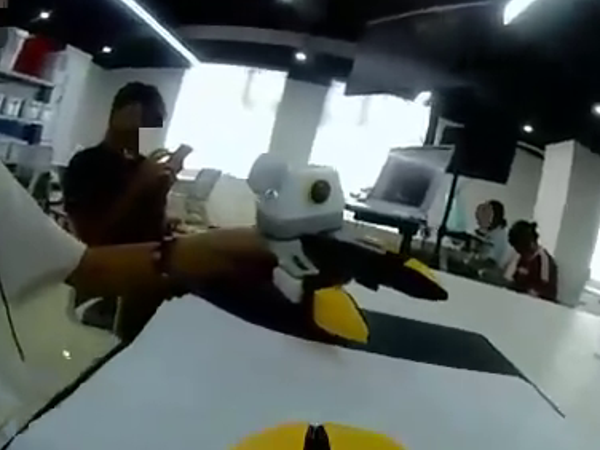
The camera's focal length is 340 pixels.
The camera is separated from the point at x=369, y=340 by 27.0 centimetres.
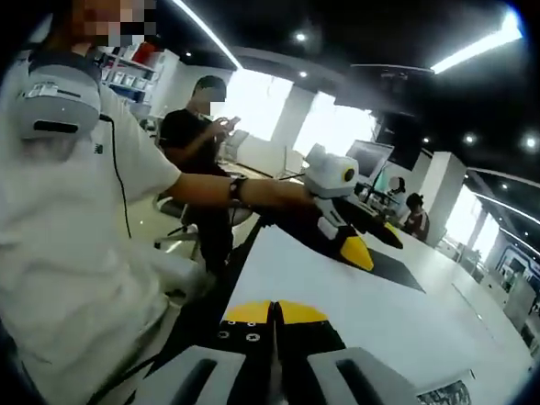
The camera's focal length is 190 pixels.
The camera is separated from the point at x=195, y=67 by 418.9 centimetres.
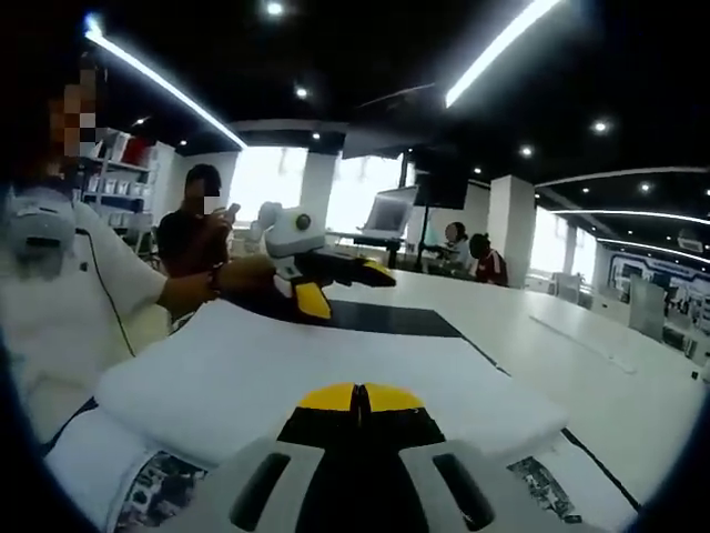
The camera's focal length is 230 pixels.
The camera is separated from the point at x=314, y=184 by 447.6 centimetres.
